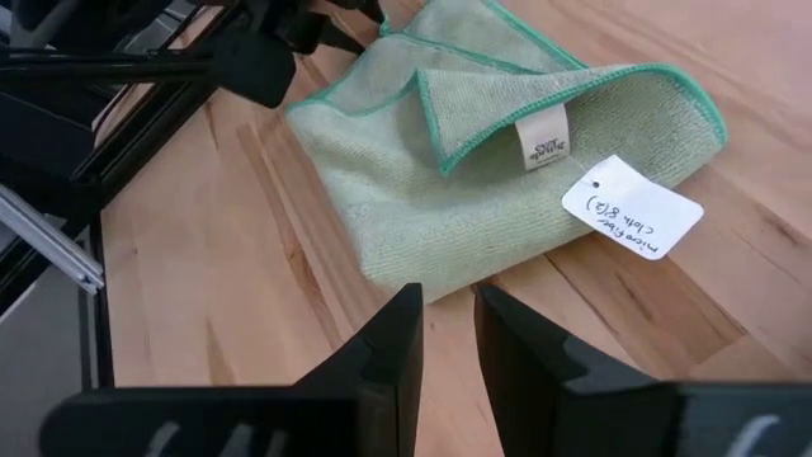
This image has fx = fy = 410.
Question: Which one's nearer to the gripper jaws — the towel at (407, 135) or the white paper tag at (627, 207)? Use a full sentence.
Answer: Of the towel and the white paper tag at (627, 207), the one with less distance to the fingertips is the white paper tag.

